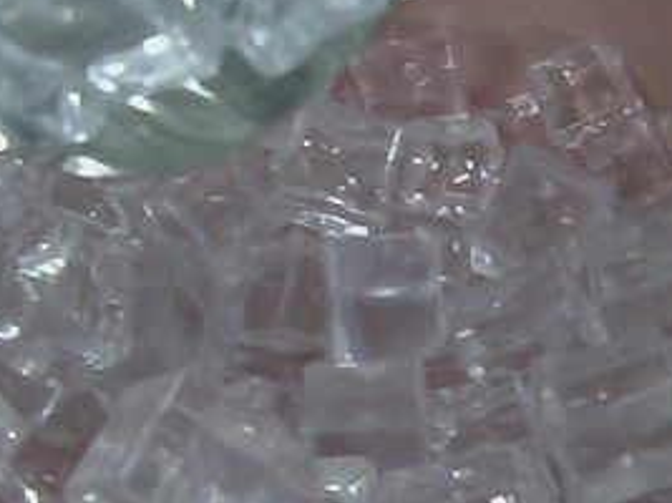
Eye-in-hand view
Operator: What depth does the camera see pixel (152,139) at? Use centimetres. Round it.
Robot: 16 cm
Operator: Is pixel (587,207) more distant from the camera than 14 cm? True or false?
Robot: True
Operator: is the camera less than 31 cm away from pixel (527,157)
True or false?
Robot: True
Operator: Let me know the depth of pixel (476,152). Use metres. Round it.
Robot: 0.22 m
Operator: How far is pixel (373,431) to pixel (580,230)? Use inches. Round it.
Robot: 2 in
